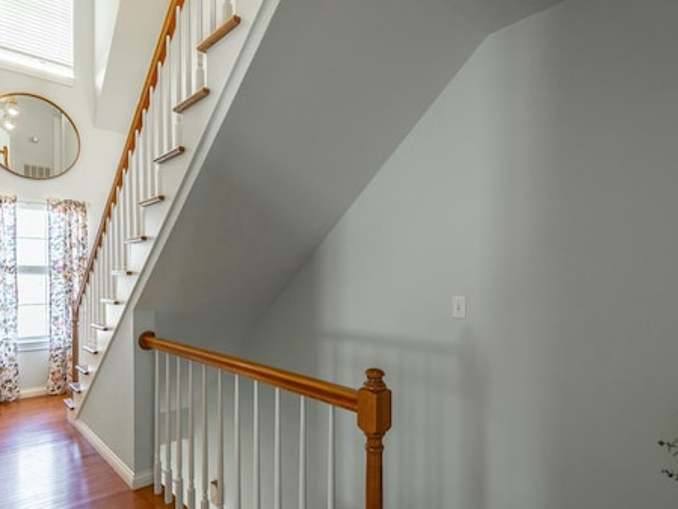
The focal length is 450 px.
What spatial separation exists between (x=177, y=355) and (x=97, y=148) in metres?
3.43

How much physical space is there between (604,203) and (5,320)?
4744 mm

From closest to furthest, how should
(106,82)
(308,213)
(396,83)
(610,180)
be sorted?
(610,180), (396,83), (308,213), (106,82)

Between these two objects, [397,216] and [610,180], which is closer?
[610,180]

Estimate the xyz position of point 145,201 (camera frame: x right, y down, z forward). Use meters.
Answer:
(-0.98, -0.26, 2.23)

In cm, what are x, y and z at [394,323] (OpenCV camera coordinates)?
(29, 37, 235)

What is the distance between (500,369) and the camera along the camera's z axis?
6.29 feet

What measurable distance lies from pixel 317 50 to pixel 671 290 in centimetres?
149

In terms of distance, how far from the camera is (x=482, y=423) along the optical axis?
1955mm

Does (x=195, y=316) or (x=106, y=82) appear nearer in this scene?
(x=195, y=316)

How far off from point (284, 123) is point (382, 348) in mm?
1272

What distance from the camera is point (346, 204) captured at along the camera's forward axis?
2.55 m

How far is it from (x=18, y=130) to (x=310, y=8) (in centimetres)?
395

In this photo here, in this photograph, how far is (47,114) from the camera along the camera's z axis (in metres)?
4.36

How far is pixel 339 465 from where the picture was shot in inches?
104

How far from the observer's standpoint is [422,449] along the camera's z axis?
2182 millimetres

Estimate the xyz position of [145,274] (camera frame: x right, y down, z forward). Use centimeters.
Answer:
(-102, 11, 230)

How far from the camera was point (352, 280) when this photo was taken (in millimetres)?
2585

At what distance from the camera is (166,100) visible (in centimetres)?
219

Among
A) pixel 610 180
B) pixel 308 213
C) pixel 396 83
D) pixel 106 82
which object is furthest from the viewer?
pixel 106 82

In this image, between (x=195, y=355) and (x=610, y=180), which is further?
(x=195, y=355)

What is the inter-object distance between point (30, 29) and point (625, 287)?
5.39 meters

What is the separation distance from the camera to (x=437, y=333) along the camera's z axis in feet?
7.05
